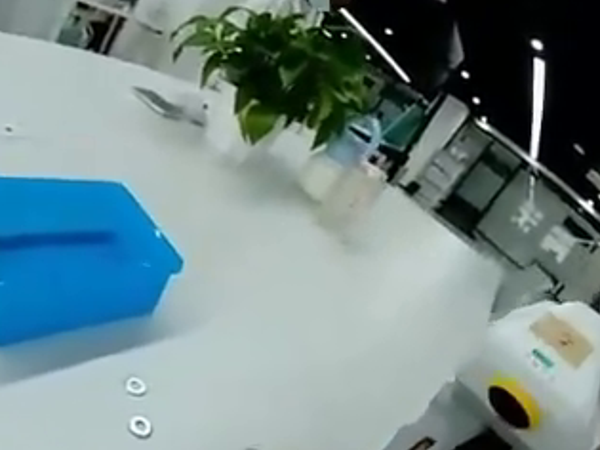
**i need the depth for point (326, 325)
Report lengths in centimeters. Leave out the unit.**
45.3

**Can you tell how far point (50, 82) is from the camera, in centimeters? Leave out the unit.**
59.5

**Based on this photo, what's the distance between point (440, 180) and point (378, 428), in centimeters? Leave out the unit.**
554.7

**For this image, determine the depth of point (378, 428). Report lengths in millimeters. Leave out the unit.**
337

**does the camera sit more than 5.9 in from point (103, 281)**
Yes

